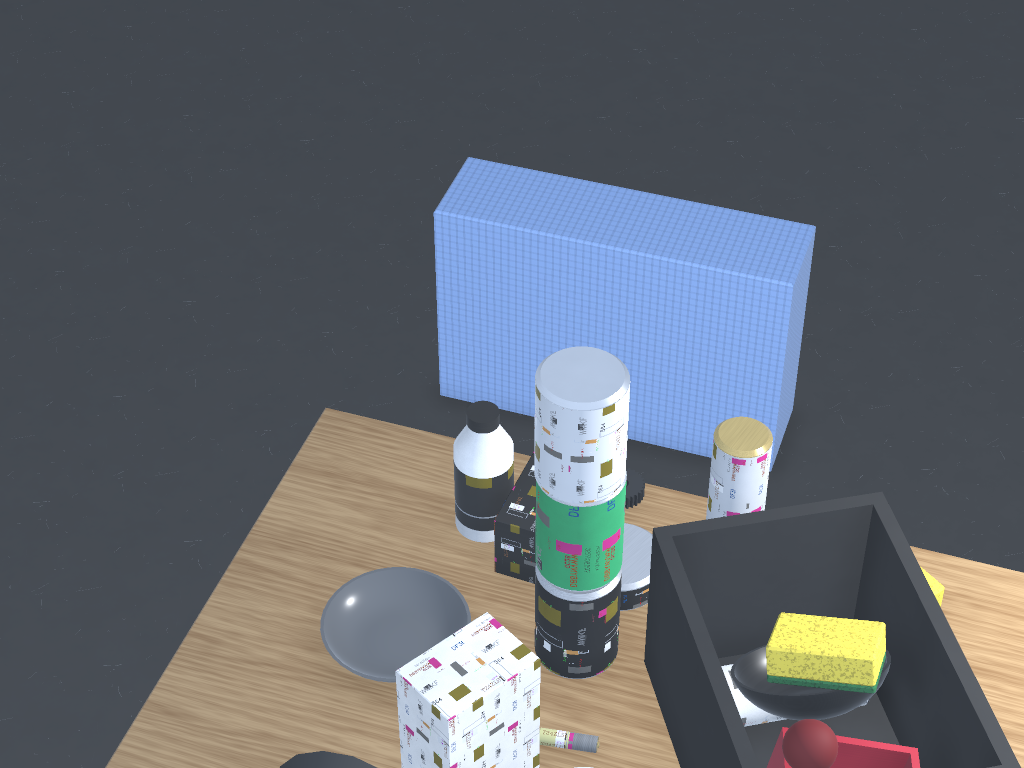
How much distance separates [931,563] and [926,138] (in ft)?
7.58

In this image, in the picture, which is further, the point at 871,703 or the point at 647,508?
the point at 647,508

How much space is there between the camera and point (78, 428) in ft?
10.97

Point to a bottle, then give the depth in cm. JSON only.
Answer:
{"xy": [482, 471], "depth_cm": 177.8}

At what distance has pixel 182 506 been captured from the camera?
3205 millimetres

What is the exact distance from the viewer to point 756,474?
5.759 feet

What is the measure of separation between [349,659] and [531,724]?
224mm

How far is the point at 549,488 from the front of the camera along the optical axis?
156.5cm

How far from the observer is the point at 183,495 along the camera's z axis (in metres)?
3.22

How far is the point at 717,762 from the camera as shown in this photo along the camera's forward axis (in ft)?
4.96

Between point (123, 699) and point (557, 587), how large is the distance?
1.43 m

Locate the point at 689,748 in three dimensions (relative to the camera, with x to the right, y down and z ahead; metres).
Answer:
(0.145, 0.298, 1.601)

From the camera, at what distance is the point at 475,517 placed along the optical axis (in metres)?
1.82

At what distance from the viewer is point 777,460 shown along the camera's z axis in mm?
3283

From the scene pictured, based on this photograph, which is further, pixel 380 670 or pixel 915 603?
pixel 380 670

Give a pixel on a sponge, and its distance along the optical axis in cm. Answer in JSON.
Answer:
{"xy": [826, 652], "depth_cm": 152.6}

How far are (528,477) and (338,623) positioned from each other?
220 mm

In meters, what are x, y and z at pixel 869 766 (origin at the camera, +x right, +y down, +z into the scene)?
(0.285, 0.305, 1.563)
